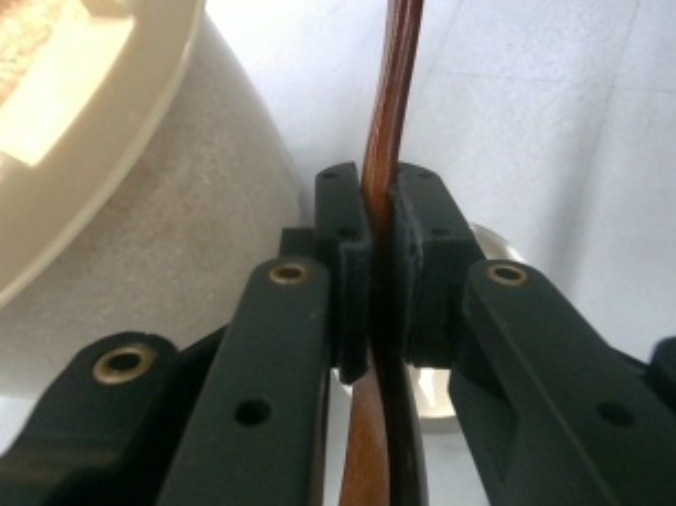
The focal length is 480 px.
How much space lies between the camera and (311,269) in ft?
0.275

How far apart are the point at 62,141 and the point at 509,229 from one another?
175 mm

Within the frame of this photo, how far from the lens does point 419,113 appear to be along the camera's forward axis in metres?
0.258

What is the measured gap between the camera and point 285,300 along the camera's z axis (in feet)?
0.248

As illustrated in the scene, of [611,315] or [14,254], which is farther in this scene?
[611,315]

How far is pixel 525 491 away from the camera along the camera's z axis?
63 mm

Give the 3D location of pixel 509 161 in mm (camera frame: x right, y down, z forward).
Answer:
(82, -44, 227)

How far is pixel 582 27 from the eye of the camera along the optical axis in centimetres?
24.5

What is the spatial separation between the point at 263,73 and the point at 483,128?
155mm

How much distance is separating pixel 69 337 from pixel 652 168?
233 mm

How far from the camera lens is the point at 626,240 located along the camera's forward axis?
0.636ft

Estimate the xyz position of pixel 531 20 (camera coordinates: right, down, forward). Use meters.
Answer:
(0.106, -0.127, 0.258)

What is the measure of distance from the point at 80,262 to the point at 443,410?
13.1 cm

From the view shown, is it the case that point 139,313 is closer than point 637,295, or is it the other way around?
point 139,313

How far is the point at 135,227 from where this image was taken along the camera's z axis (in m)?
0.137

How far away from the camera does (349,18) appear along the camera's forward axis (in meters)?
0.311

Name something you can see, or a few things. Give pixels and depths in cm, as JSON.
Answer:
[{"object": "thin brown spoon handle", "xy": [390, 117], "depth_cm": 10.4}]

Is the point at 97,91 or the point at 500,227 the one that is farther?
the point at 500,227
